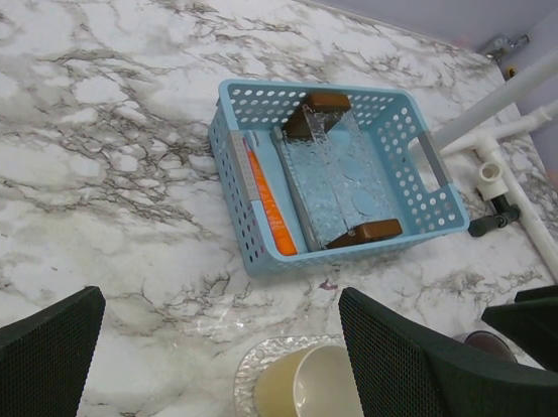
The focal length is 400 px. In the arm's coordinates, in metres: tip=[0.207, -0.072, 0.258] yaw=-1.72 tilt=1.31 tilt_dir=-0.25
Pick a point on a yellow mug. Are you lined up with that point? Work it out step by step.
Yellow mug: at (306, 395)
Going straight down, the gripper lands at: (131, 369)
Gap right in the image ≈ 0.177 m
Gap up in the image ≈ -0.019 m
Image right, in the arm's axes = (cos(yaw), sin(yaw)) = (cos(-1.72), sin(-1.72)) = (-0.149, -0.989)
Image up, in the arm's axes = (-sin(yaw), cos(yaw)) = (0.989, -0.149)
Move = gap right × image right + gap up × image up = 0.177 × (-0.149, -0.989) + (-0.019) × (0.989, -0.149) = (-0.045, -0.172) m
Target = tip + move = (0.207, -0.072) + (-0.045, -0.172) = (0.162, -0.244) m
Length of the move = √((-0.045)² + (-0.172)²) = 0.178 m
Lined up (within 0.02 m)? 0.178 ≥ 0.02, so no
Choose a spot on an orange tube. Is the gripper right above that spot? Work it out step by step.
Orange tube: at (281, 234)
Going straight down, the gripper lands at: (131, 369)
Gap right in the image ≈ 0.144 m
Gap up in the image ≈ 0.149 m
Image right, in the arm's axes = (cos(yaw), sin(yaw)) = (cos(-1.72), sin(-1.72)) = (-0.149, -0.989)
Image up, in the arm's axes = (-sin(yaw), cos(yaw)) = (0.989, -0.149)
Move = gap right × image right + gap up × image up = 0.144 × (-0.149, -0.989) + 0.149 × (0.989, -0.149) = (0.126, -0.165) m
Target = tip + move = (0.207, -0.072) + (0.126, -0.165) = (0.333, -0.237) m
Length of the move = √(0.126² + (-0.165)²) = 0.208 m
Lined up (within 0.02 m)? 0.208 ≥ 0.02, so no
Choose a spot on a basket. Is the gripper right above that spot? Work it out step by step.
Basket: at (251, 106)
Going straight down, the gripper lands at: (131, 369)
Gap right in the image ≈ 0.102 m
Gap up in the image ≈ 0.302 m
Image right, in the arm's axes = (cos(yaw), sin(yaw)) = (cos(-1.72), sin(-1.72)) = (-0.149, -0.989)
Image up, in the arm's axes = (-sin(yaw), cos(yaw)) = (0.989, -0.149)
Move = gap right × image right + gap up × image up = 0.102 × (-0.149, -0.989) + 0.302 × (0.989, -0.149) = (0.283, -0.146) m
Target = tip + move = (0.207, -0.072) + (0.283, -0.146) = (0.490, -0.218) m
Length of the move = √(0.283² + (-0.146)²) = 0.318 m
Lined up (within 0.02 m)? 0.318 ≥ 0.02, so no
